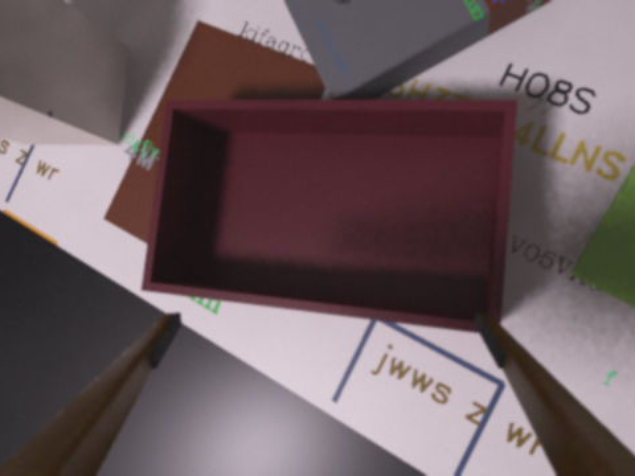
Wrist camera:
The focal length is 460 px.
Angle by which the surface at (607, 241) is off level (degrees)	0 degrees
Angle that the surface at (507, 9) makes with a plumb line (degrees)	1 degree
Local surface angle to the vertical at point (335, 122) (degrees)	0 degrees
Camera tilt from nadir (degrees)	19 degrees
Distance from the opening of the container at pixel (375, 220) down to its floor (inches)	1.2 inches
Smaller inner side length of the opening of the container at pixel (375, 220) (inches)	2.9 inches
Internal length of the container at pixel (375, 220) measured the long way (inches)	5.2 inches
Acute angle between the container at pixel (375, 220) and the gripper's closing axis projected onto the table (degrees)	6 degrees
